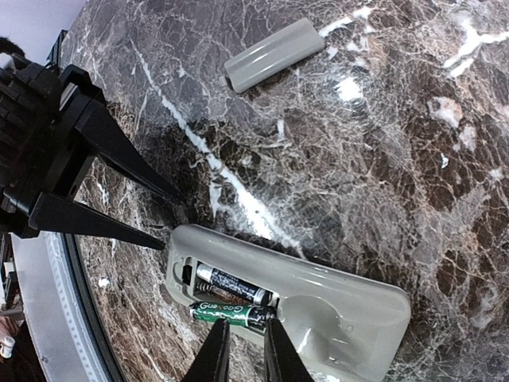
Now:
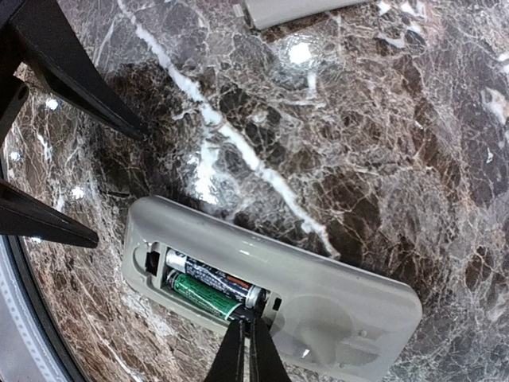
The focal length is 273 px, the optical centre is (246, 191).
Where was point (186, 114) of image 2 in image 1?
[198, 163]
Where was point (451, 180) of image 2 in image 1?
[405, 190]
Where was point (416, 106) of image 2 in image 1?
[364, 130]
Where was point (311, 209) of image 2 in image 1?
[287, 228]
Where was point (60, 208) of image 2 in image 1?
[115, 240]
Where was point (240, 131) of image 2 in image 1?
[234, 172]
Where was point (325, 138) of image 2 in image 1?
[293, 171]
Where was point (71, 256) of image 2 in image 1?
[122, 278]
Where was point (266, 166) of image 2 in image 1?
[253, 197]
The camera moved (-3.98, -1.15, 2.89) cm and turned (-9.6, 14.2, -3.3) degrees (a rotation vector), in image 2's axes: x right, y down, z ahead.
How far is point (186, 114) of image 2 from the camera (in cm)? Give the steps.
Match in image 1: (198, 163)
Lens distortion: small
With the camera's turn undone = (198, 163) rotated by (9.6, -14.2, 3.3) degrees = (124, 106)
Parallax in x = 124 - 186 = -62 px
Pixels from centre = 124 - 246 = -122 px
Depth = (focal length × move right - pixels from centre × move ahead) / parallax = (273 × (-3.98) - (-122) × 2.89) / (-62) = (-1086.54 - (-352.58)) / (-62) = -733.96 / (-62) = 11.8 cm
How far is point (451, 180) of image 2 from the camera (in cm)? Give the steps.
Match in image 1: (405, 190)
Lens distortion: too large to triangulate
Depth by eye ≈ 8.7 cm
